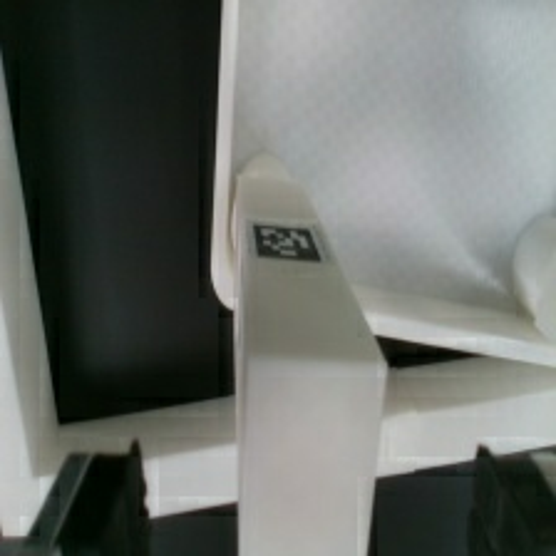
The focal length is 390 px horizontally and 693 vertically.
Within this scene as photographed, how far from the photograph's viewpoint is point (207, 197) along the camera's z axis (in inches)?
8.39

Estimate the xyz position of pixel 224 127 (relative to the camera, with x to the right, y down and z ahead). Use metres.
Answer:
(-0.027, -0.038, 0.182)

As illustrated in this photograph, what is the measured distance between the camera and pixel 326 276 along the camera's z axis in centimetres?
11.1

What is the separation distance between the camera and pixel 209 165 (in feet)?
0.688

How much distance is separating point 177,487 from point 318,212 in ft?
0.373

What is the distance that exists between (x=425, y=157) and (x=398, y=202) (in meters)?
0.020

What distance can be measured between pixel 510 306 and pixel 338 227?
0.109 metres

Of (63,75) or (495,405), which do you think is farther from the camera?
(495,405)

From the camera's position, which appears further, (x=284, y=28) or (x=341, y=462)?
(x=284, y=28)

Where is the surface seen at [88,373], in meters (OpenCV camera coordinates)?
(-0.111, 0.032, 0.225)

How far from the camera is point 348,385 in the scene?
0.268ft

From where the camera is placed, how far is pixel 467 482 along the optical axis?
0.262m

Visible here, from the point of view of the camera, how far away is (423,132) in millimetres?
215

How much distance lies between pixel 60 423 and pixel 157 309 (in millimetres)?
70

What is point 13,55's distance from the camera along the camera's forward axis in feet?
0.631

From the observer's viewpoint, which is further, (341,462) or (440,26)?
(440,26)

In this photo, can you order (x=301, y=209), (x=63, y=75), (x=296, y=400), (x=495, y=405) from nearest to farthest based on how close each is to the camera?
(x=296, y=400), (x=301, y=209), (x=63, y=75), (x=495, y=405)

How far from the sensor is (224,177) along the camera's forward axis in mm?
184

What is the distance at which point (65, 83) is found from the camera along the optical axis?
0.197 meters

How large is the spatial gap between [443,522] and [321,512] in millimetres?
216

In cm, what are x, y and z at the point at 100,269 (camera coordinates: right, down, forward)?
(-9.9, -0.1, 21.5)

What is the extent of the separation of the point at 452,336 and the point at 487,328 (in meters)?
0.024

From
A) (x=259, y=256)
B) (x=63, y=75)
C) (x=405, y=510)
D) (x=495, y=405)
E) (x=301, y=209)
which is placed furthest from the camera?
(x=405, y=510)
